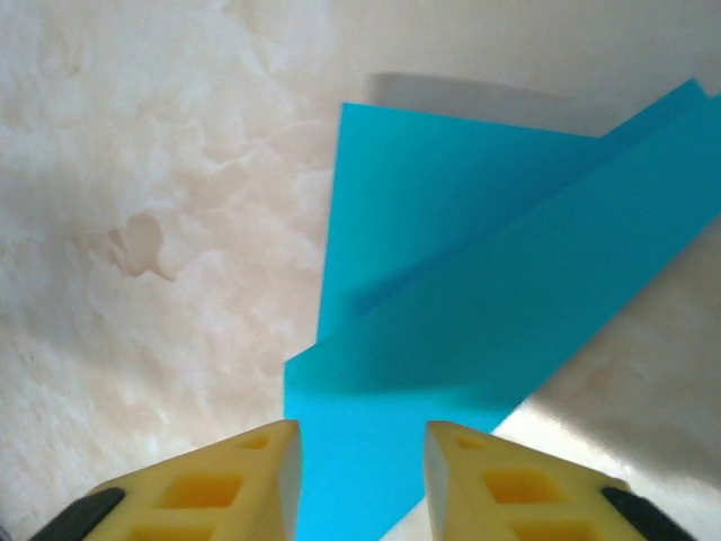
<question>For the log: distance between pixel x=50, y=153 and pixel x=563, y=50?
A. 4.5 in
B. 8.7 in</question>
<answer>B.</answer>
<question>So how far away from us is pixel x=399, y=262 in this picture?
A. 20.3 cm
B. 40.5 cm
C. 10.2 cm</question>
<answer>C.</answer>
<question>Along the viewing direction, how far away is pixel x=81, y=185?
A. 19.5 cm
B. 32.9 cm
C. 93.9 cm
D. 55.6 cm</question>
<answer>A.</answer>
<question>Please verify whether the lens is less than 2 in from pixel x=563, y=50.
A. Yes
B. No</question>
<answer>B.</answer>
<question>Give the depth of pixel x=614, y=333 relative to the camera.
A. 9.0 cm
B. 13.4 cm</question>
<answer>A.</answer>
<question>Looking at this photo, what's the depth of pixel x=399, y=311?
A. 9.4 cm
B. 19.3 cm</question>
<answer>A.</answer>
